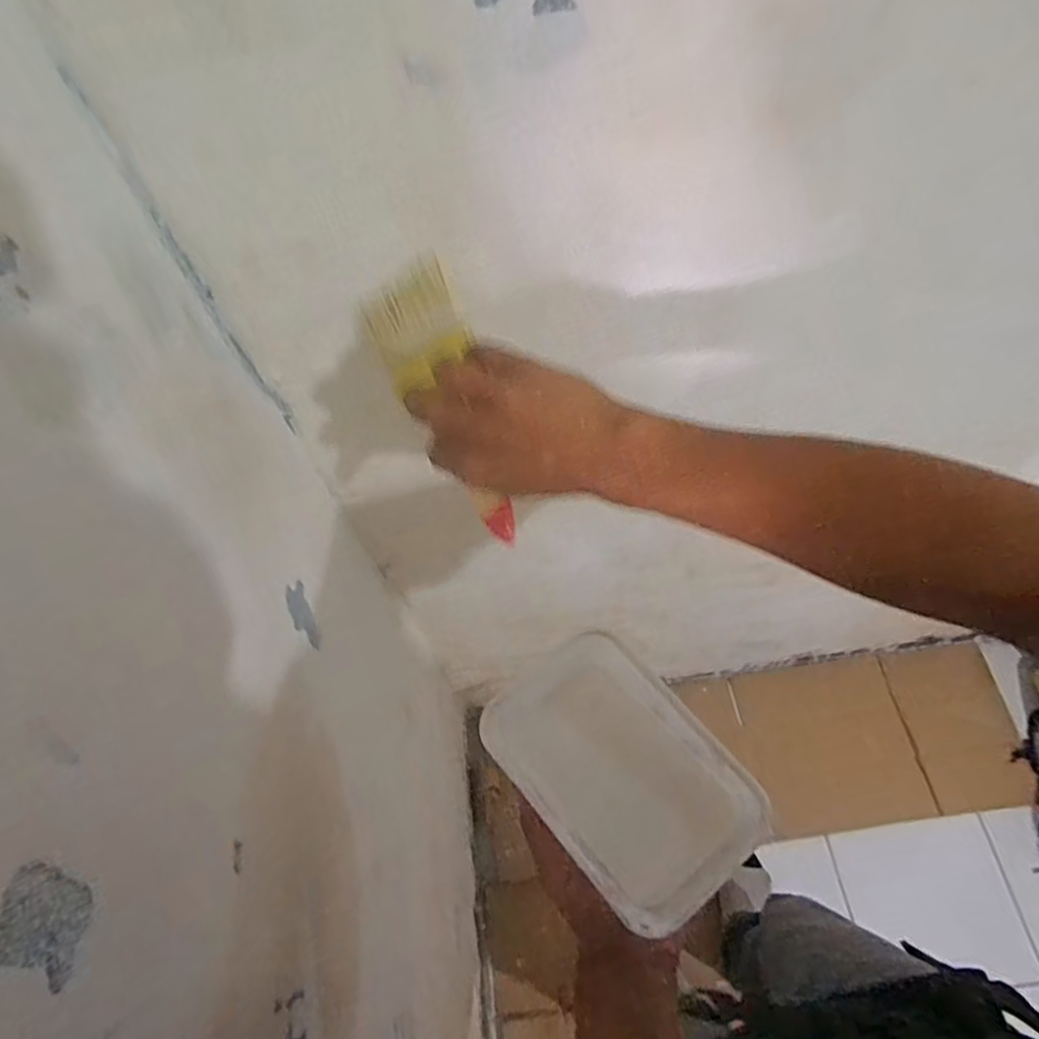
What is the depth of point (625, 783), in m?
0.418
